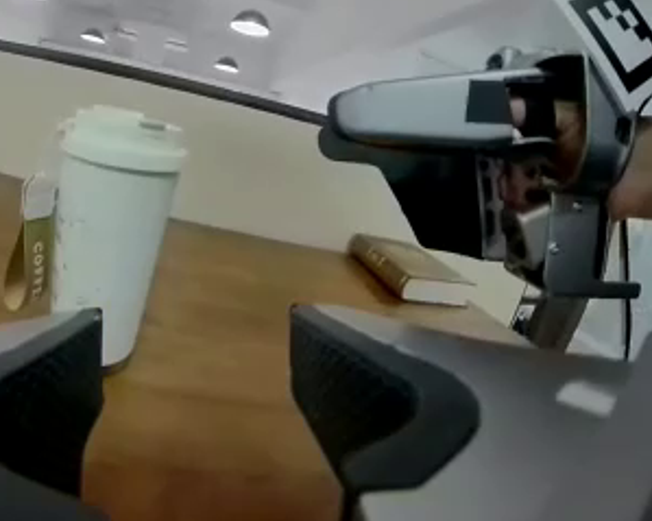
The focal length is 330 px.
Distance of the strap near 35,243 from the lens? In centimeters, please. 15.7 centimeters
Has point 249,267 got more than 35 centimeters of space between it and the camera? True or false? true
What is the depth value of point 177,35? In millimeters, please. 4271 millimeters
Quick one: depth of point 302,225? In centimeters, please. 72.3 centimeters
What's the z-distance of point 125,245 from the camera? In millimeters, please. 181 millimeters
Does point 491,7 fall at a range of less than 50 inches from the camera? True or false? false
